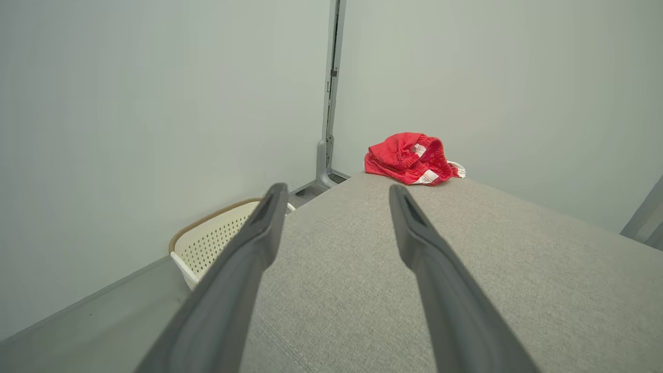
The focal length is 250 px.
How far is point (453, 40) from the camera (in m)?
0.707
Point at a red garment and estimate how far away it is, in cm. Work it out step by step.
Location: (406, 158)
Endpoints: (364, 157), (446, 159)
Apparent size = sqrt((446 - 364)^2 + (159 - 157)^2) = 82 px
Actual size ≈ 16.7 cm
Distance = focal length * actual size / apparent size = 250 * 16.7 / 82 = 50.9 cm
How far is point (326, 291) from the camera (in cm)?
28.0
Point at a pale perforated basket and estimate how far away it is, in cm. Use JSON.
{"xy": [199, 242], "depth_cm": 64.0}
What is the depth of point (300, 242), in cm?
34.3
